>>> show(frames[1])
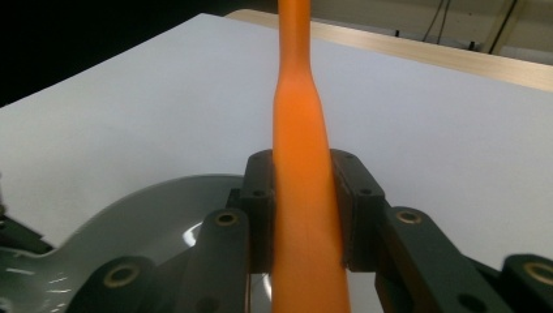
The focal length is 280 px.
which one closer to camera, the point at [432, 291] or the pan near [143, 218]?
The point at [432, 291]
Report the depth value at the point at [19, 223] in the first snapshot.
0.168 meters
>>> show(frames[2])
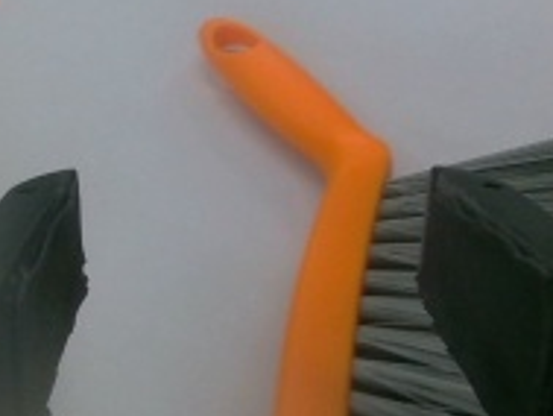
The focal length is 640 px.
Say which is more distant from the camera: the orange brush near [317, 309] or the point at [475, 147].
The point at [475, 147]
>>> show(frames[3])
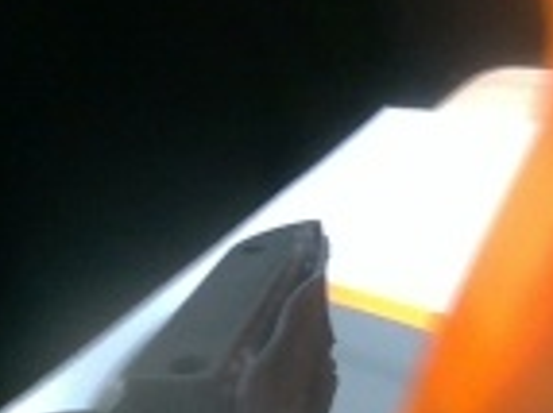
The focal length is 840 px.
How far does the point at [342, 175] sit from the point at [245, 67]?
0.566 meters
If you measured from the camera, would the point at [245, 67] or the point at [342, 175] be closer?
The point at [342, 175]
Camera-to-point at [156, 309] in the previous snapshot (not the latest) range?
0.174 meters
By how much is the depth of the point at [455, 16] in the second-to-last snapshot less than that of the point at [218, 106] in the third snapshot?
0.770 meters
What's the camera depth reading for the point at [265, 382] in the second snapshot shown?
0.157 meters
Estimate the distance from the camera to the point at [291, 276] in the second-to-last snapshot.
0.178 meters
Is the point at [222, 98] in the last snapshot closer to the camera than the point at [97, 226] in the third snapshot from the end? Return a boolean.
False
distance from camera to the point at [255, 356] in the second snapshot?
0.162 meters
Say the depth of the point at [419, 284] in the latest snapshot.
0.392 meters
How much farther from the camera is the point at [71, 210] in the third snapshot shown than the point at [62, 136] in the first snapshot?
0.600 meters
